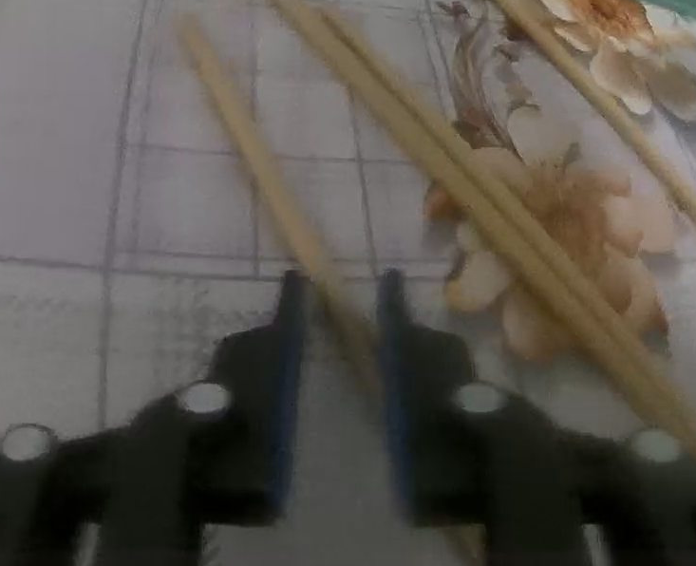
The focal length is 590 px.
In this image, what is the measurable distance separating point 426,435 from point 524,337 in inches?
3.07

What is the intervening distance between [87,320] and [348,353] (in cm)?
5.8

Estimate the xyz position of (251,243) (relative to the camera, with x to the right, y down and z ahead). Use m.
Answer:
(-0.023, -0.009, 0.137)

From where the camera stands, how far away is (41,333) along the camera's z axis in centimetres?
11.6

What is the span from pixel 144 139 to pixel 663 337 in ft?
0.510

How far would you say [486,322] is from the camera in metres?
0.144

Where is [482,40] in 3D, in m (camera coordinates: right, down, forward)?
(0.048, -0.083, 0.186)

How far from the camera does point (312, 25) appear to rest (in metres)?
0.169

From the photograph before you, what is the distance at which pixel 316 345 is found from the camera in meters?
0.131

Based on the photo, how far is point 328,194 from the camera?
0.147 meters

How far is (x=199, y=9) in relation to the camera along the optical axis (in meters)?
0.162

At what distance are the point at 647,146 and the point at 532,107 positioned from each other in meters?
0.048

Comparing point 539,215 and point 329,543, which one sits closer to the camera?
point 329,543

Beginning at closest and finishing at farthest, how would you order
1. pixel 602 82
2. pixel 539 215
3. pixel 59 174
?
1. pixel 59 174
2. pixel 539 215
3. pixel 602 82

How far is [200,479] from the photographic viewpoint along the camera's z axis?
7.3cm

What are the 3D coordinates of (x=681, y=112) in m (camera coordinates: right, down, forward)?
(0.135, -0.062, 0.200)

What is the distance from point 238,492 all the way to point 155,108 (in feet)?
0.358

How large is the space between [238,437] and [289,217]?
73 mm

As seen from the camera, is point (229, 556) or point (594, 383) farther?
point (594, 383)

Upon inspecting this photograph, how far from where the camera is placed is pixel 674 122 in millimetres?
196

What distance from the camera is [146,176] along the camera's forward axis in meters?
0.136

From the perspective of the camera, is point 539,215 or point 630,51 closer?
point 539,215

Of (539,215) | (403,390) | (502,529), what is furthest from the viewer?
(539,215)
